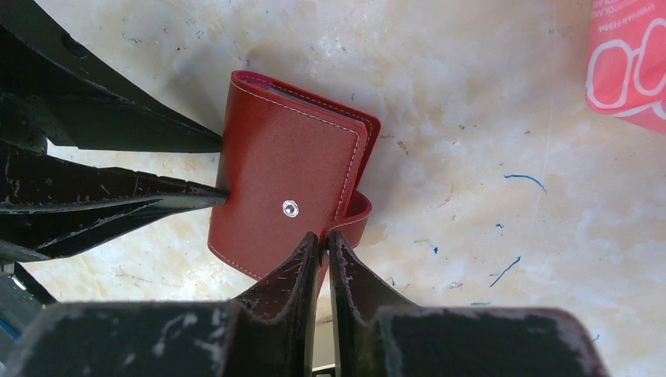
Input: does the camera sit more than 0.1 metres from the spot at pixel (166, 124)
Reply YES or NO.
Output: YES
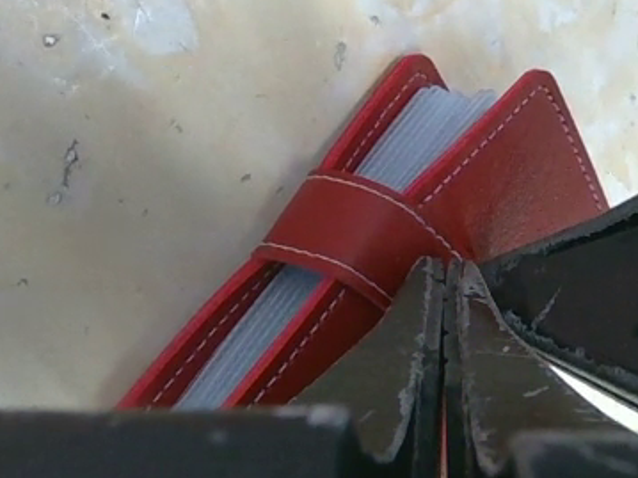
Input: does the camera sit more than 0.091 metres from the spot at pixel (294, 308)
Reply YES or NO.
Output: YES
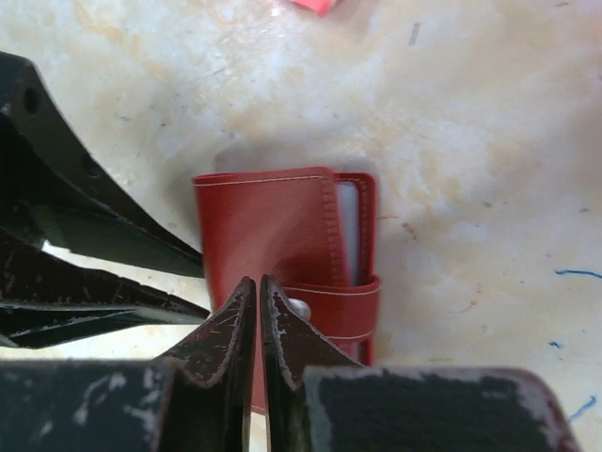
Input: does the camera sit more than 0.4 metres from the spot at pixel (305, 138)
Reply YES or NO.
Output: NO
